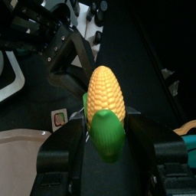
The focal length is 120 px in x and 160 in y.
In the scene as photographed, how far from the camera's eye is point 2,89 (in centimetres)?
26.3

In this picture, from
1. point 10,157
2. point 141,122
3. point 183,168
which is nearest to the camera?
point 183,168

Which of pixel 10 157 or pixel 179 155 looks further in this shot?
pixel 10 157

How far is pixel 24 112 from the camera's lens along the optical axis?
293 mm

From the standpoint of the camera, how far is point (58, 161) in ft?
0.230

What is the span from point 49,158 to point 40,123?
25.1cm

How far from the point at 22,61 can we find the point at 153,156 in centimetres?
37.0

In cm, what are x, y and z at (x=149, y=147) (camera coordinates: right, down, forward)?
(3.3, 2.5, 7.8)

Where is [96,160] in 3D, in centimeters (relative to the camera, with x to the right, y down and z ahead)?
(-0.6, 11.6, 29.5)

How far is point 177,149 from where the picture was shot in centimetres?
7.1

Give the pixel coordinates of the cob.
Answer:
(106, 91)

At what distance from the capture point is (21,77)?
0.281 metres

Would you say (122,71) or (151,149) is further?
(122,71)

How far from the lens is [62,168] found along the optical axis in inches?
2.76

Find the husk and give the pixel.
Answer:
(106, 132)

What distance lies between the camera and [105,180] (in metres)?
0.286

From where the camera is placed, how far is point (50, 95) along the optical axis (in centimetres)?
32.0

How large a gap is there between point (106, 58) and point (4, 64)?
278 millimetres

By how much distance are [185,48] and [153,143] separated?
41.0 centimetres
